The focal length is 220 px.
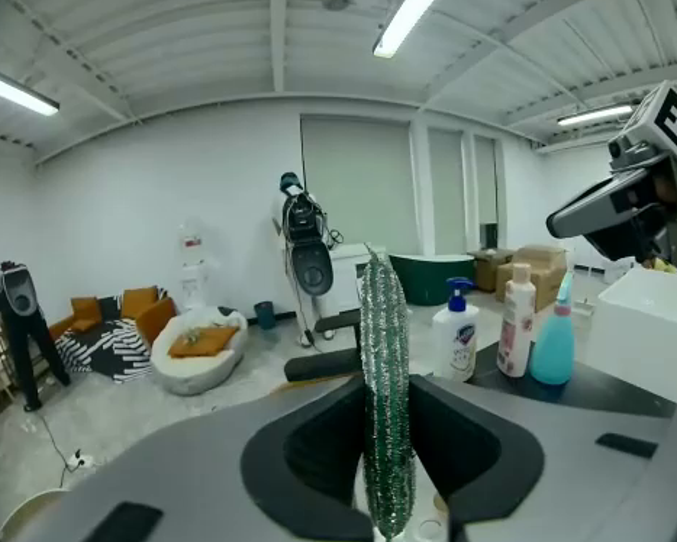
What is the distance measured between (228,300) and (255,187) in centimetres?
137.4

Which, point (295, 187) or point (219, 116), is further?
point (219, 116)

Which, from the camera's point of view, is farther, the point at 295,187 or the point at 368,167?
the point at 368,167

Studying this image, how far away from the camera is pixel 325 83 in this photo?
7.254 ft

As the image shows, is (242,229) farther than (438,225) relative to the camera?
No

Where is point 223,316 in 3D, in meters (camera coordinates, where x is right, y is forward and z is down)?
(-1.129, 2.076, 0.440)

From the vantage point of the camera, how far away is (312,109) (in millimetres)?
2431

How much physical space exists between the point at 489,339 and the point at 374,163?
8.401 ft

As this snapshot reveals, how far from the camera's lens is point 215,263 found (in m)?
2.503

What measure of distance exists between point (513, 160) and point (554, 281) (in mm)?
2590

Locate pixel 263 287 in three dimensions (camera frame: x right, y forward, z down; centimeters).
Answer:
(-92.1, 266.9, 20.2)

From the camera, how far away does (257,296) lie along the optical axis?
2.667 metres

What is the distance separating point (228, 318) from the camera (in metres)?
2.057

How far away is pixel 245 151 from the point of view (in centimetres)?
238.6

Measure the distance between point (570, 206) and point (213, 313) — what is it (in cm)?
248.9

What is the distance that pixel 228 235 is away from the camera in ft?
8.167

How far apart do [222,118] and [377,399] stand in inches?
126.71

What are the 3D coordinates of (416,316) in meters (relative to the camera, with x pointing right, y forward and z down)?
(0.912, 2.431, 0.551)

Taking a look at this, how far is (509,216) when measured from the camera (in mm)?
3013

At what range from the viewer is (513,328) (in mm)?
302

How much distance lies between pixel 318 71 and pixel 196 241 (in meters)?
2.318

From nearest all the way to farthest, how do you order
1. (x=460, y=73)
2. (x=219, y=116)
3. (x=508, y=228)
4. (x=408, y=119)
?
1. (x=460, y=73)
2. (x=219, y=116)
3. (x=408, y=119)
4. (x=508, y=228)

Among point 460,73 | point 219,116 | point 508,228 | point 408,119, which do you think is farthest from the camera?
point 508,228
